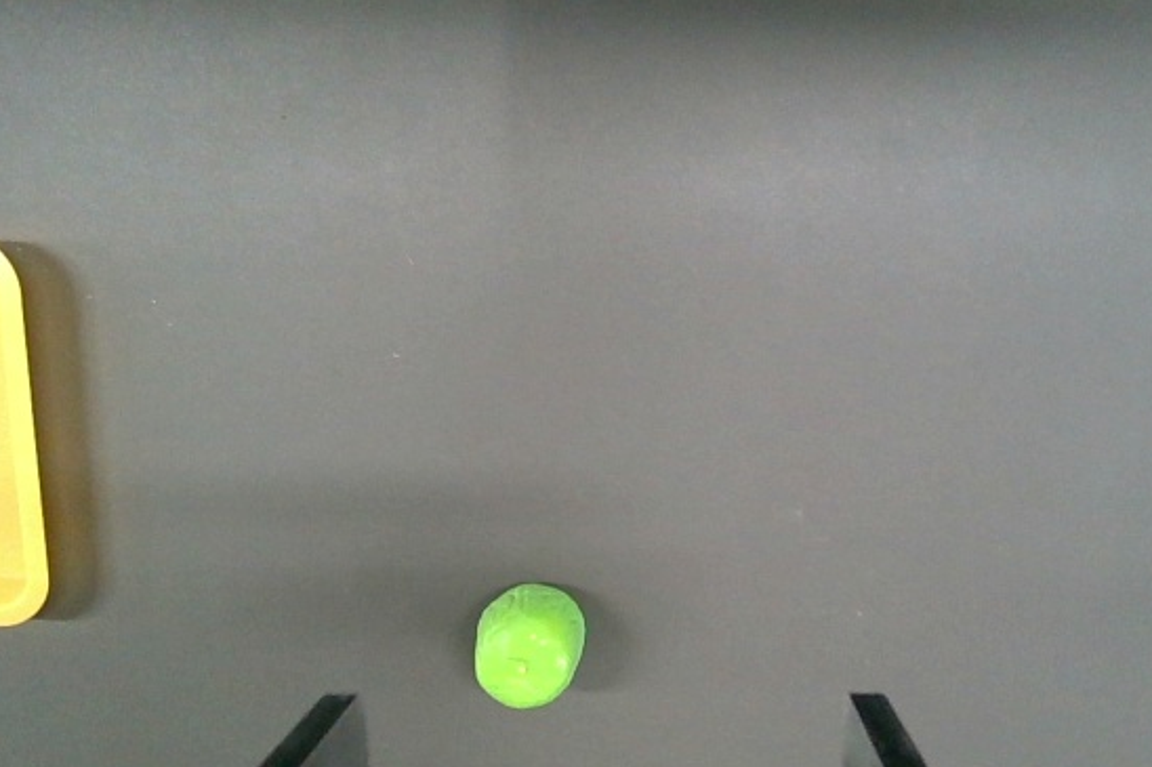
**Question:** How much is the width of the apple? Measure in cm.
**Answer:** 7.3

